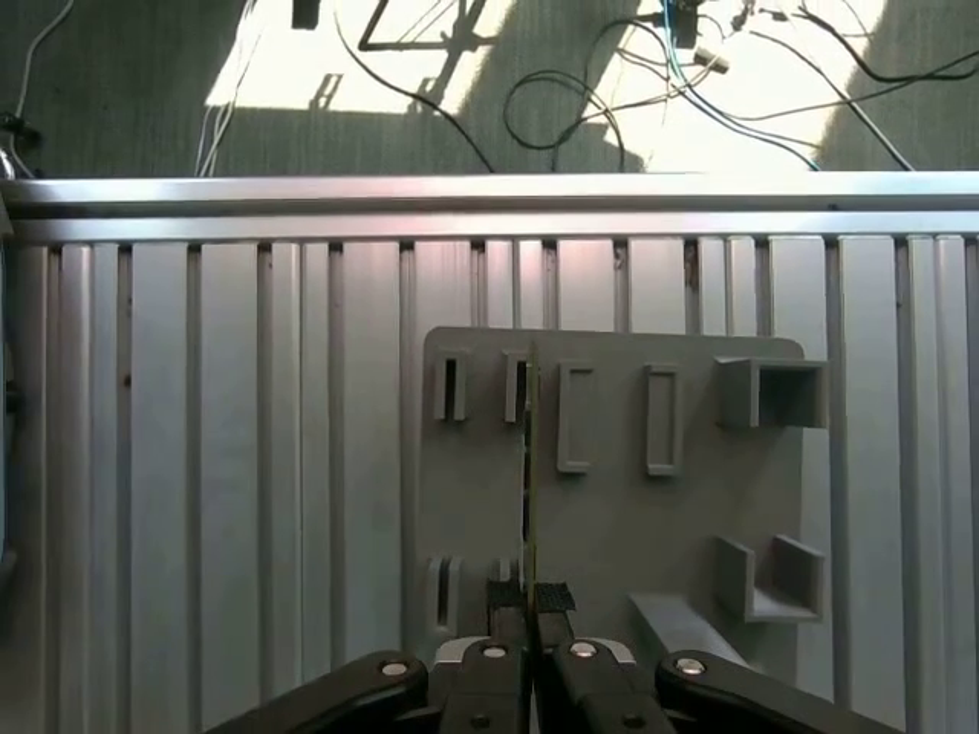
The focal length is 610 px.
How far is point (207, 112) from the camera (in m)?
1.198
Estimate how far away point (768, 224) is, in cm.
33.8
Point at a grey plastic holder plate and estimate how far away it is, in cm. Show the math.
Position in the image: (658, 485)
Endpoints: (419, 494), (799, 506)
Size in pixels = sqrt((799 - 419)^2 + (506 - 494)^2) = 380 px
Actual size ≈ 20.6 cm
Distance = focal length * actual size / size in pixels = 610 * 20.6 / 380 = 33.1 cm
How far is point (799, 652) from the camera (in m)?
0.330
